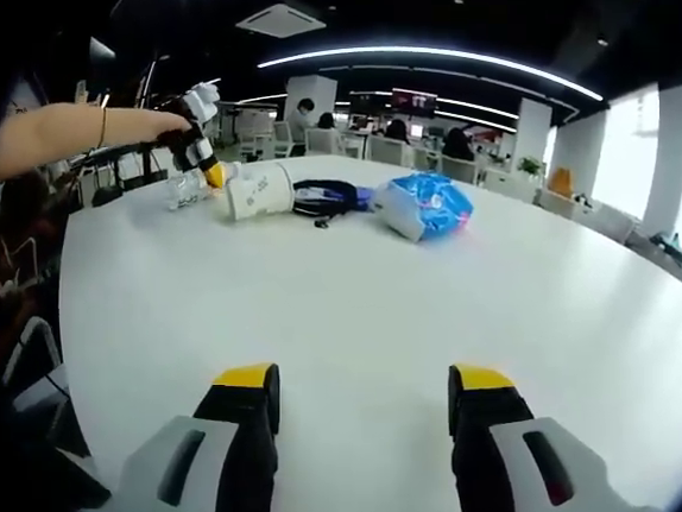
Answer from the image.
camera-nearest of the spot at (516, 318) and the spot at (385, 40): the spot at (516, 318)
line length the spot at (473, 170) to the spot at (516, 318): 272.5 cm
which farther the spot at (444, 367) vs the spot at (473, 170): the spot at (473, 170)
